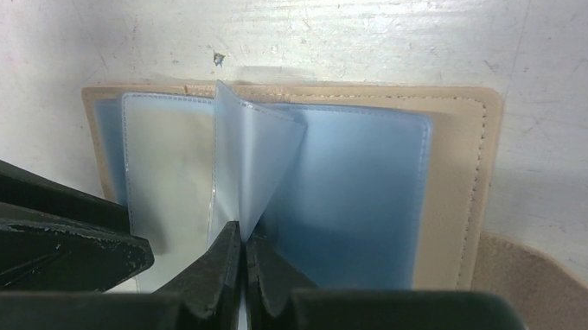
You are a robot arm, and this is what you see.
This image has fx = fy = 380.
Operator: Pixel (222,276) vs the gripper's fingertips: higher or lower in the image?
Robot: lower
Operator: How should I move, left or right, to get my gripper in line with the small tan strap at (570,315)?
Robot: right
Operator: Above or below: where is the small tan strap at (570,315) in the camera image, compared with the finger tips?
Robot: below
